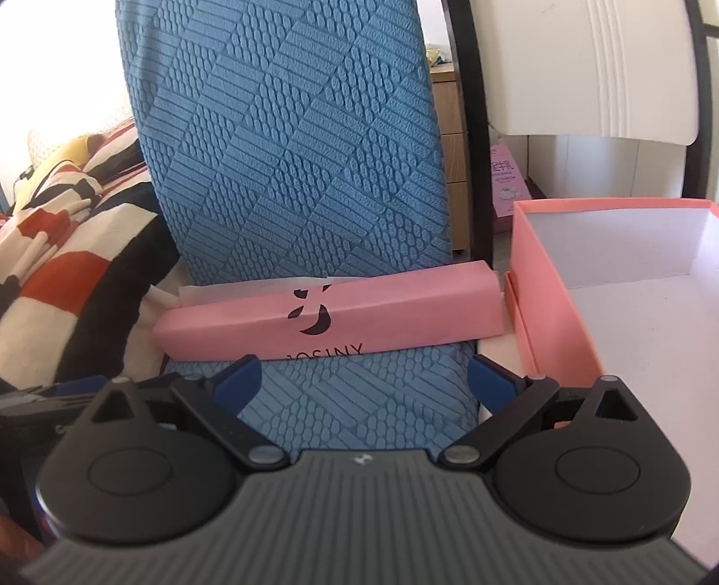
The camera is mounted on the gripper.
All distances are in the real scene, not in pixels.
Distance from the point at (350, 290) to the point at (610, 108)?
It's about 31 cm.

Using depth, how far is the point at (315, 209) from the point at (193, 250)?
It comes to 17 cm.

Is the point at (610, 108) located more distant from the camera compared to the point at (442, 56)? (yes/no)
No

